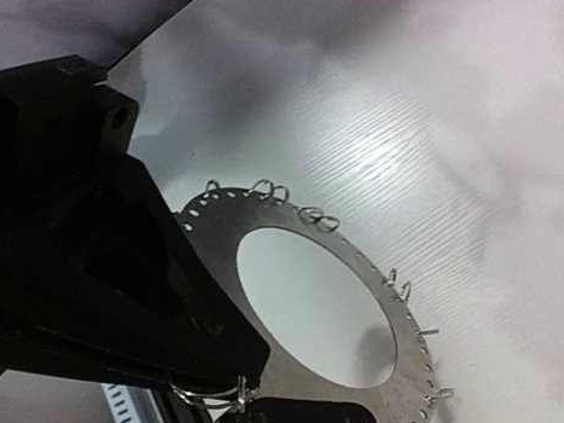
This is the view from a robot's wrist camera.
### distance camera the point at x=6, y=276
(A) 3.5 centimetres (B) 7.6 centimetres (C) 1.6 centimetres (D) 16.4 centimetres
B

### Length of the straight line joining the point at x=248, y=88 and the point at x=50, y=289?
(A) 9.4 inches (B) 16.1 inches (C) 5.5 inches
B

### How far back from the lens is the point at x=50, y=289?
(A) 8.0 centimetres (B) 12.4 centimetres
A

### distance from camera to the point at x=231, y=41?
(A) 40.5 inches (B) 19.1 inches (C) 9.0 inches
B

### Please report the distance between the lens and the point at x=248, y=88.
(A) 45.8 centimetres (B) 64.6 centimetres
A

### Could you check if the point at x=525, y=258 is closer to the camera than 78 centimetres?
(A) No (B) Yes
B

